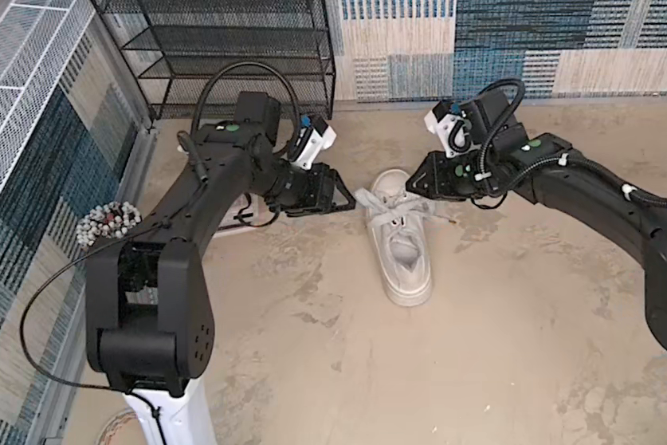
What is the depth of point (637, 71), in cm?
122.0
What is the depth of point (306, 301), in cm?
96.5
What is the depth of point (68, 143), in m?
0.999
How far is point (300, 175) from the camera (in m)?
0.829
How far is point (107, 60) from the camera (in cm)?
111.9
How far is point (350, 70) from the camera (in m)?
1.195
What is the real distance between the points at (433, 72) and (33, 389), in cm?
85.7
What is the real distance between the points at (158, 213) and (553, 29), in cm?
82.0
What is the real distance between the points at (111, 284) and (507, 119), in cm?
48.4
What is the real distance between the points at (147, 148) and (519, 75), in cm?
75.9
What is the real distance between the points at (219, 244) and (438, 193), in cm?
40.9
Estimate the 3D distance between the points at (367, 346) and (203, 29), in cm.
64.4
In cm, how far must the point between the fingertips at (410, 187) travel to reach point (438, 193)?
11.3
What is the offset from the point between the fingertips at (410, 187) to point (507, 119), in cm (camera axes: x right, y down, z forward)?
12.4, -9.4, -16.8
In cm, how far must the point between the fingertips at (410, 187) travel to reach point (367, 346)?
24.9
